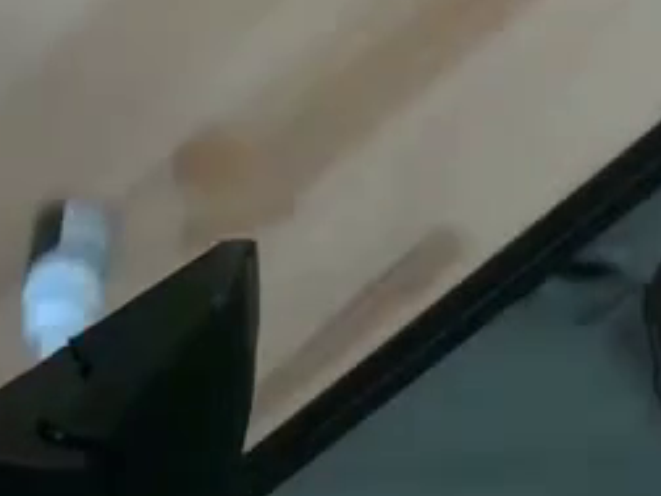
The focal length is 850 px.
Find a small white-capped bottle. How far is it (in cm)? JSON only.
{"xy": [72, 227], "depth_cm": 22.1}
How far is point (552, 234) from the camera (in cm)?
27.0
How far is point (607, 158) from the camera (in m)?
0.262
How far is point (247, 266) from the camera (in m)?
0.097
